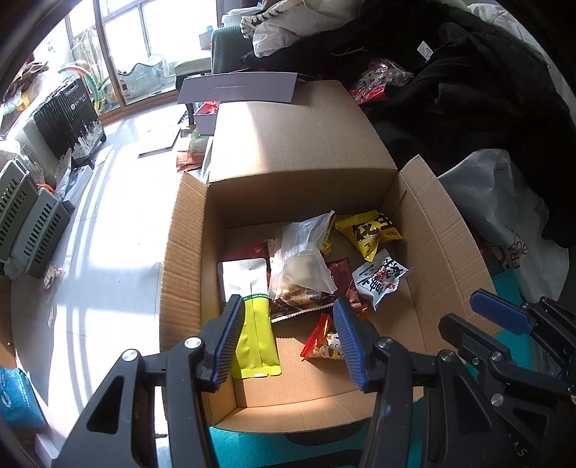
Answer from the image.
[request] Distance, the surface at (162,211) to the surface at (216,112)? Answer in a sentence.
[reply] It comes to 59.7 centimeters.
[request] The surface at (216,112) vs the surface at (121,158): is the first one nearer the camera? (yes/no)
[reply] Yes
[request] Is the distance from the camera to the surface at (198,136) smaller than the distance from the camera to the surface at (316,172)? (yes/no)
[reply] No
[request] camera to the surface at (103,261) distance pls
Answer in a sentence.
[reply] The surface at (103,261) sits about 68.2 centimeters away.
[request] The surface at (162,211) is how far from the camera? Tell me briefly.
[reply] 80.3 centimeters or so.
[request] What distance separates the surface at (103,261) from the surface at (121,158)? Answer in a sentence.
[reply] I'd say 71.9 centimeters.
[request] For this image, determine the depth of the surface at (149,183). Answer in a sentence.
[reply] The depth is 88.1 centimeters.
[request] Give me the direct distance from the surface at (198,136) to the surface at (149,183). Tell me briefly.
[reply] roughly 32.8 centimeters
